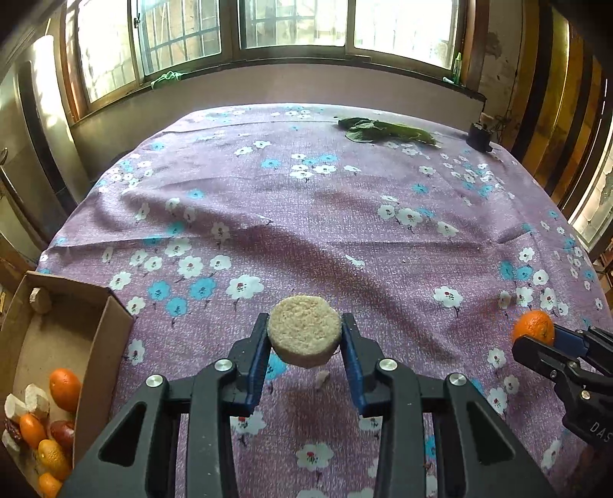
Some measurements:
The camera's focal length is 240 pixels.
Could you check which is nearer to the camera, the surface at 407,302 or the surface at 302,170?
the surface at 407,302
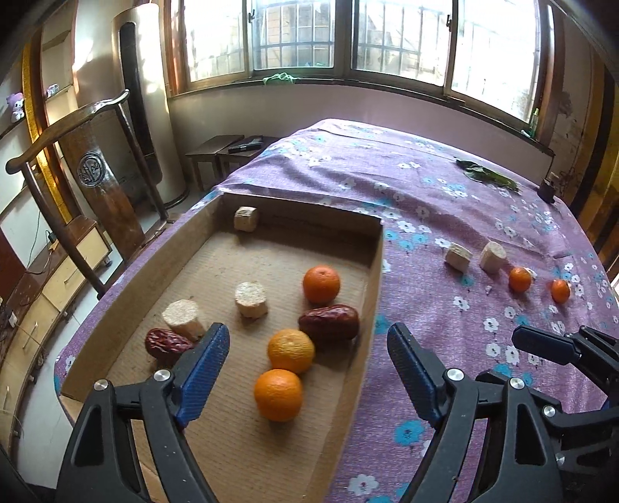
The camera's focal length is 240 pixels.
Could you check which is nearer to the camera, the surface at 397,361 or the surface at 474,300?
the surface at 397,361
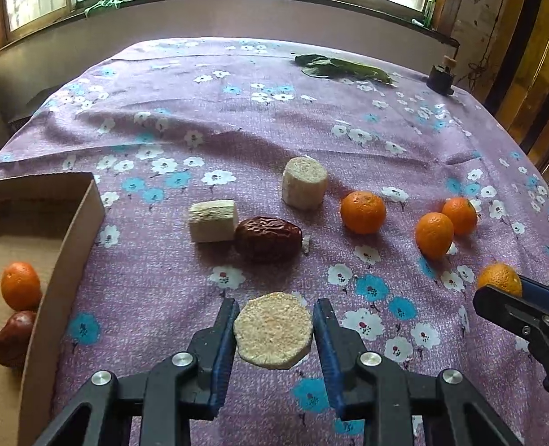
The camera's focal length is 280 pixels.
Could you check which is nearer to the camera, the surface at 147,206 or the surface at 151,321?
the surface at 151,321
